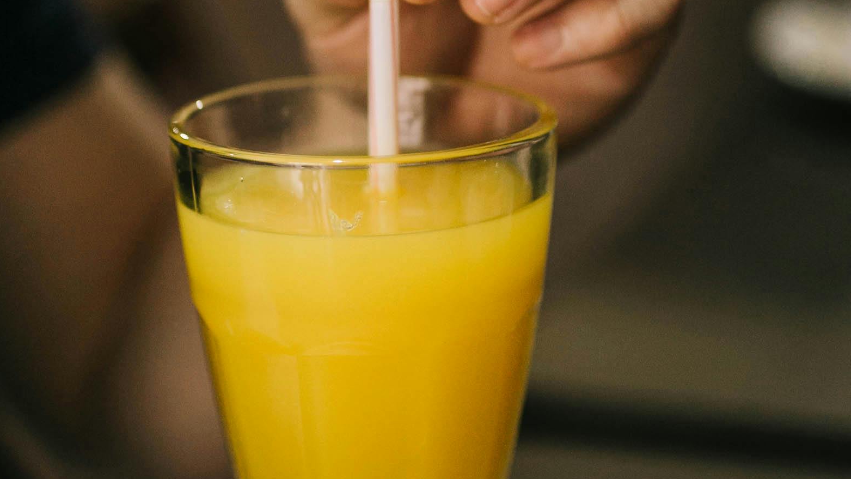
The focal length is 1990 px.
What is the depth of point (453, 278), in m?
0.410
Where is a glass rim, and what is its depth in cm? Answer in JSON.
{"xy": [359, 159], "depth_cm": 39.7}
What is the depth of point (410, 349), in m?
0.410
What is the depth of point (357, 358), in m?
0.410
